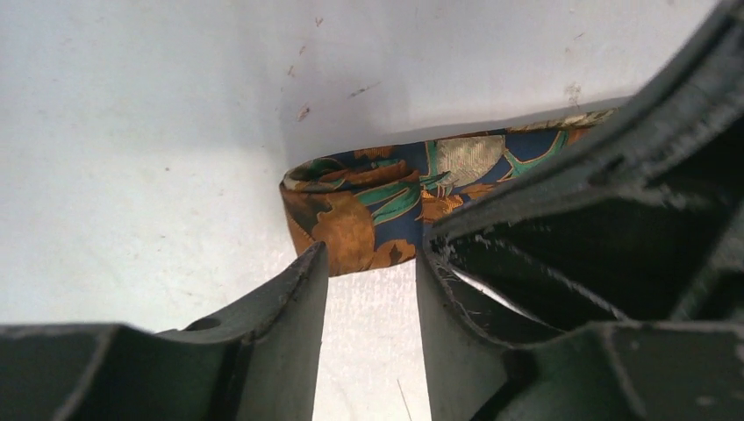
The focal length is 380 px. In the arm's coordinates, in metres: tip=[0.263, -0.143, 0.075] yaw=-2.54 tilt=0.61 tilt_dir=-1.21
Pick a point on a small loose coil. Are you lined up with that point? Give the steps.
Small loose coil: at (359, 210)
Spot straight below the gripper: (360, 236)
Offset right in the image ≈ -0.001 m
Offset up in the image ≈ 0.011 m
Image right, in the arm's axes = (cos(yaw), sin(yaw)) = (cos(-2.54), sin(-2.54)) = (-0.824, -0.566)
Image up, in the arm's axes = (-sin(yaw), cos(yaw)) = (0.566, -0.824)
Move = offset right × image right + offset up × image up = -0.001 × (-0.824, -0.566) + 0.011 × (0.566, -0.824) = (0.007, -0.008) m
Goal = tip + move = (0.263, -0.143) + (0.007, -0.008) = (0.270, -0.151) m
Length of the move = √(0.007² + (-0.008)²) = 0.011 m
Lined up (within 0.02 m)? 0.011 < 0.02, so yes
